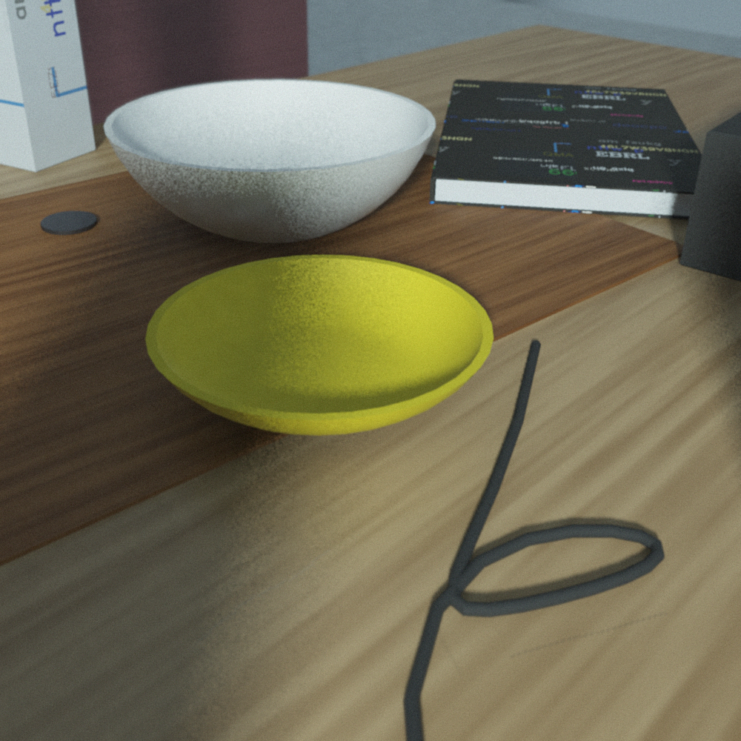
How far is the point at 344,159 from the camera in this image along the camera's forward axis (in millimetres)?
423

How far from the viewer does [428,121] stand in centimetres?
37.6

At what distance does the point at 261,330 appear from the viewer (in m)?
0.298

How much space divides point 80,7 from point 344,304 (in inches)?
24.97

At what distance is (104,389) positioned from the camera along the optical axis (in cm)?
27.5

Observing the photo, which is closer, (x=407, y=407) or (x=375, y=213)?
(x=407, y=407)

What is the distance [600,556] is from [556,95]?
0.382 meters

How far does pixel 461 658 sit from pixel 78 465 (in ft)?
0.377

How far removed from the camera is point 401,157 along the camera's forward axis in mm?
343

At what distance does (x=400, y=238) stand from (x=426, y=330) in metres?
0.097

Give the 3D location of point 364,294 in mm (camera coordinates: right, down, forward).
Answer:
(-2, -26, 308)

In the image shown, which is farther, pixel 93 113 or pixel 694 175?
pixel 93 113

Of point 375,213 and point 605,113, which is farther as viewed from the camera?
point 605,113

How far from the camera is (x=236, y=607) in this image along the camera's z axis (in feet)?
0.660

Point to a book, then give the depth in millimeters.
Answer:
(565,150), 444 millimeters

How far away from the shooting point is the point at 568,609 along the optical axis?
20.2 centimetres

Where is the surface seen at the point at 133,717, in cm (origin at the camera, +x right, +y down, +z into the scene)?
(-4.6, 6.7, 17.6)

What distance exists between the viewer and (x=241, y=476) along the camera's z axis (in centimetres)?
24.1
